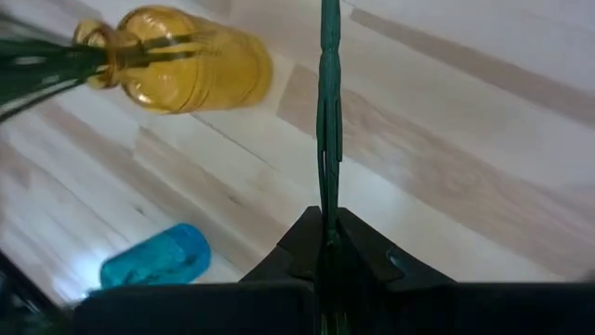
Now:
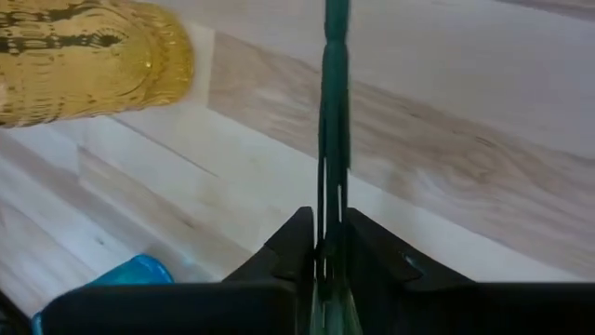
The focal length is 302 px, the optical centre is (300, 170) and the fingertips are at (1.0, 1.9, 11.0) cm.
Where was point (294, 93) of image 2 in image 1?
[348, 116]
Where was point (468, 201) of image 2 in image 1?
[457, 201]
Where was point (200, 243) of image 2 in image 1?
[244, 218]
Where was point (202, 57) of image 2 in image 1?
[279, 78]
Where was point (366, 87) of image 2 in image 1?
[404, 121]
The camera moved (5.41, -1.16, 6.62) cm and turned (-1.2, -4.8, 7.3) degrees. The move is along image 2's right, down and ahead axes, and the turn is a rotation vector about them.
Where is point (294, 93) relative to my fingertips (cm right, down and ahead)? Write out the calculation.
In image 1: (348, 116)
Lens distortion: small
Without the rotation = (348, 116) rotated by (1.2, 4.8, -7.3) degrees = (367, 101)
Shift in x = 367 - 294 = 73 px
Pixels from centre = 367 - 300 = 67 px
Depth = (focal length * move right - pixels from centre * move ahead) / shift = (302 * 5.41 - 67 * 6.62) / 73 = (1633.82 - 443.54) / 73 = 1190.28 / 73 = 16.3 cm
Right of the camera = (x - centre x) * depth / focal length = (294 - 300) * 16.3 / 302 = -0.3 cm
Down from the camera = (y - centre y) * depth / focal length = (93 - 170) * 16.3 / 302 = -4.2 cm
Offset = (right, down, depth) - fingertips = (-0.3, -4.2, 16.3) - (1.0, 1.9, 11.0) = (-1.3, -6.1, 5.3) cm
Between the fingers? no
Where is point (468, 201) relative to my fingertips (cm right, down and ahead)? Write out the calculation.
In image 1: (457, 201)
Lens distortion: small
Without the rotation = (457, 201) rotated by (1.2, 4.8, -7.3) degrees = (493, 173)
Shift in y = 173 - 201 = -28 px
Pixels from centre = 173 - 170 = 3 px
Depth = (focal length * move down - pixels from centre * move ahead) / shift = (302 * (-1.16) - 3 * 6.62) / (-28) = (-350.32 - 19.86) / (-28) = -370.18 / (-28) = 13.2 cm
Right of the camera = (x - centre x) * depth / focal length = (468 - 300) * 13.2 / 302 = 7.3 cm
Down from the camera = (y - centre y) * depth / focal length = (201 - 170) * 13.2 / 302 = 1.4 cm
Offset = (right, down, depth) - fingertips = (7.3, 1.4, 13.2) - (1.0, 1.9, 11.0) = (6.3, -0.5, 2.2) cm
Between the fingers? no
